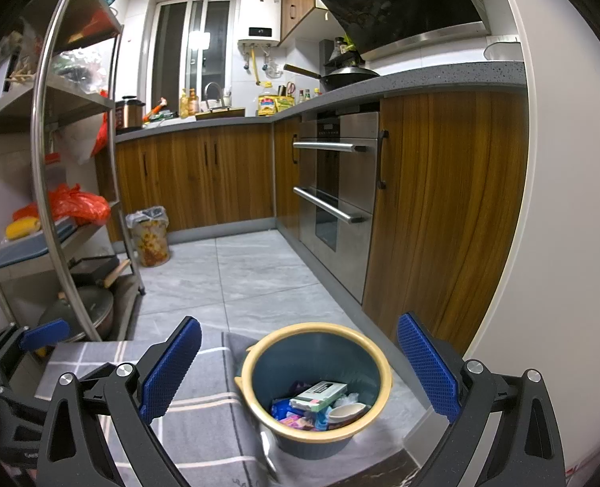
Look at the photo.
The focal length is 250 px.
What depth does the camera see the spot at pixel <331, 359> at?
around 0.492 meters
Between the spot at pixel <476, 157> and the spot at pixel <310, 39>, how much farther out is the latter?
around 1.143 meters
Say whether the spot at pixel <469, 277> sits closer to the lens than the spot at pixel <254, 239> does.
yep
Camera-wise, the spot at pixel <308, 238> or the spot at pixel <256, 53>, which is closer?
the spot at pixel <308, 238>
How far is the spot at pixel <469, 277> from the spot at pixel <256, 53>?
around 2.172 meters
